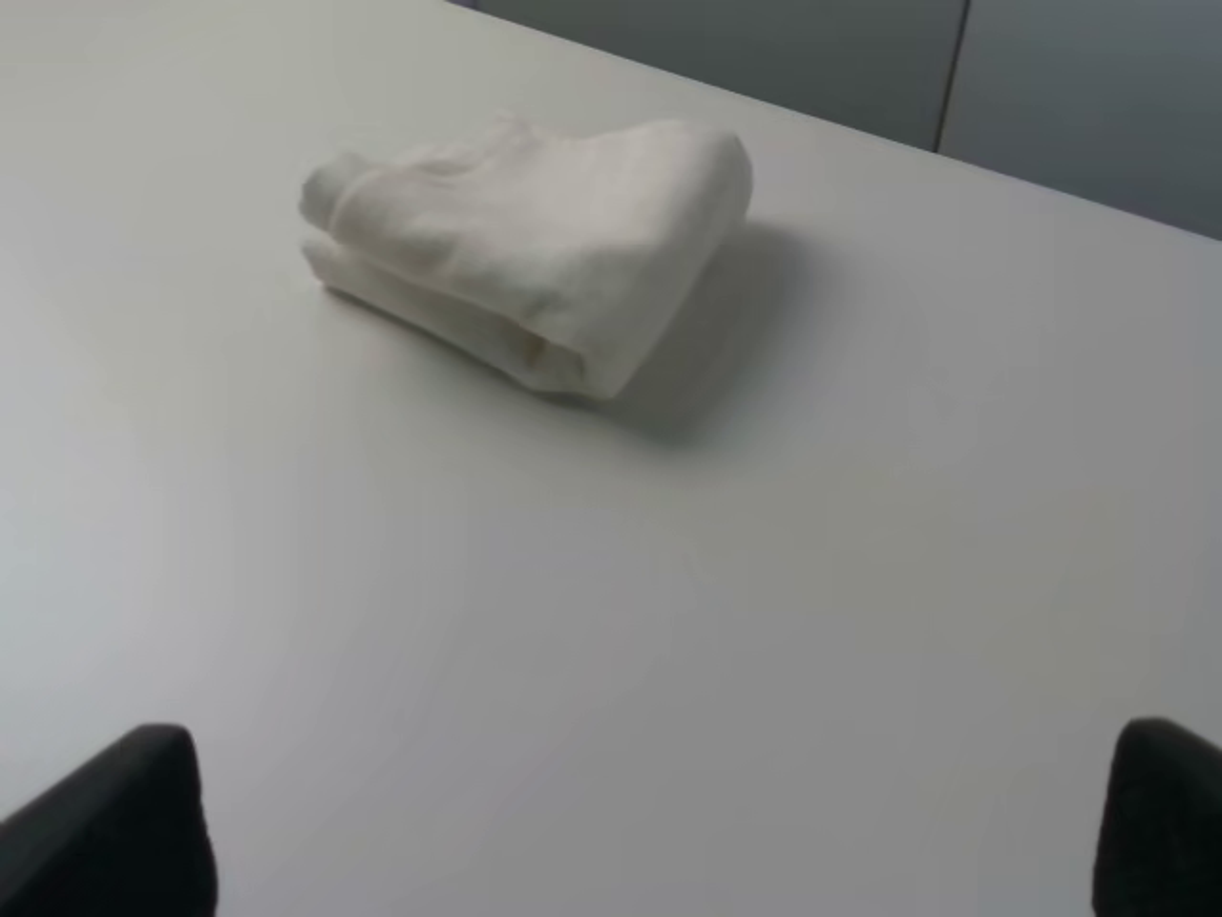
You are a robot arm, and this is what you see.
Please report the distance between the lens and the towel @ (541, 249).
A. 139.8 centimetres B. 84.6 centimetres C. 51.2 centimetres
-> C.
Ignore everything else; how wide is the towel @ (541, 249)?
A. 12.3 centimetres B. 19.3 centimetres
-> B.
